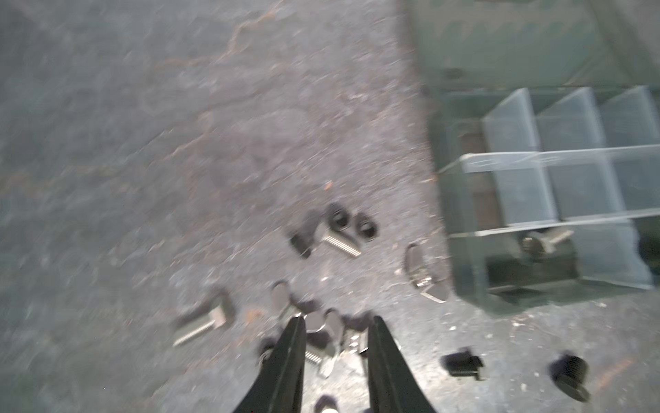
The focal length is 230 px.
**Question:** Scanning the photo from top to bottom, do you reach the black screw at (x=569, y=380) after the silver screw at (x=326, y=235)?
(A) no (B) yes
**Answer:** (B)

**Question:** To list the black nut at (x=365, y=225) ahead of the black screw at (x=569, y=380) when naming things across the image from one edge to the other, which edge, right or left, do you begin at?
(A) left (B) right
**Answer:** (A)

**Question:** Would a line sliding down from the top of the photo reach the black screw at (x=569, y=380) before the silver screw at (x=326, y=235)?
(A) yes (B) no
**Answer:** (B)

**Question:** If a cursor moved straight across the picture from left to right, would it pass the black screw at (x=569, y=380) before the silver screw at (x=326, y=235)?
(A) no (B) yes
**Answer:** (A)

